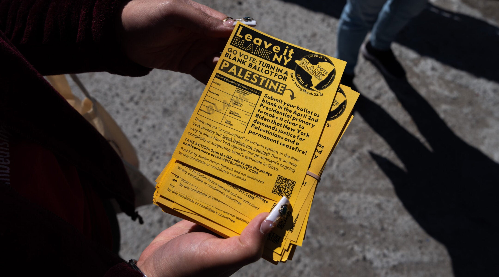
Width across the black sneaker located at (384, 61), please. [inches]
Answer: Probably around 3.7 in.
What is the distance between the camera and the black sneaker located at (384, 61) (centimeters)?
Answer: About 140.3 cm.
